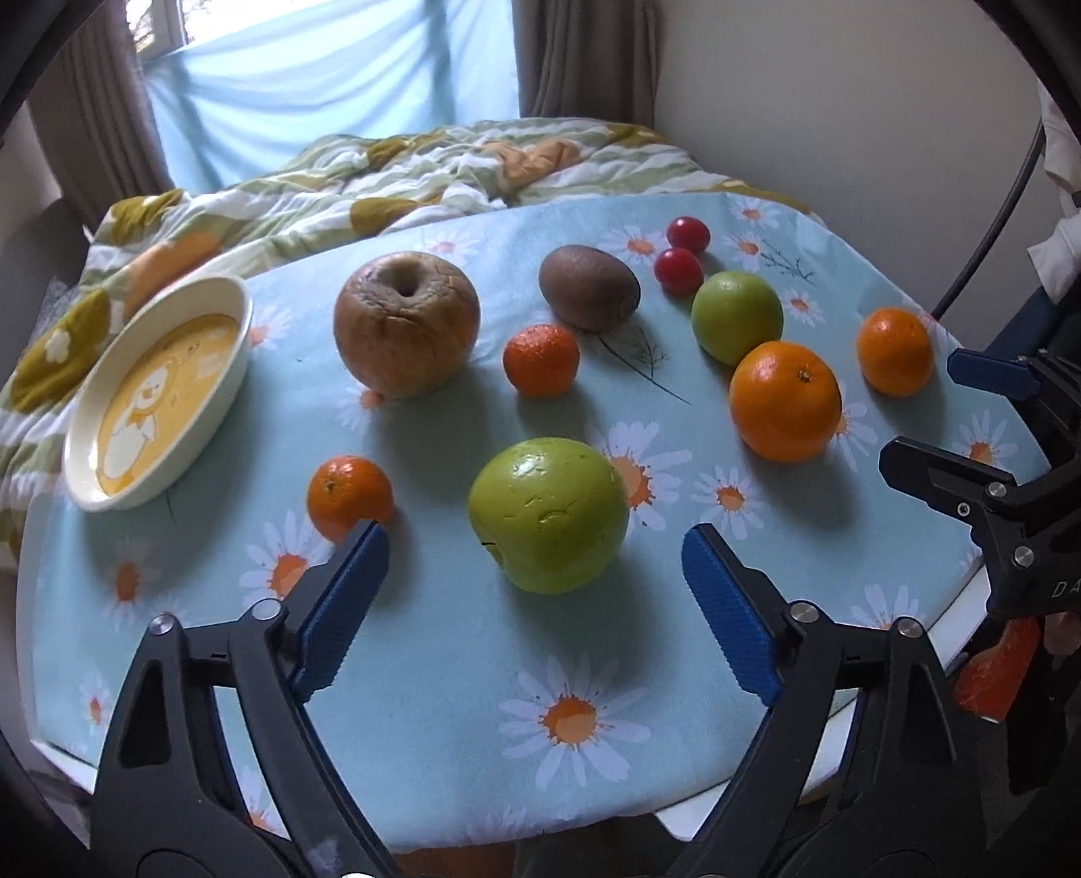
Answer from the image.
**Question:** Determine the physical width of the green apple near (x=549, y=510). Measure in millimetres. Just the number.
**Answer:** 48

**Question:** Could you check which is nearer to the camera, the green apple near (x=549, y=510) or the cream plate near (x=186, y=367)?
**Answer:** green apple

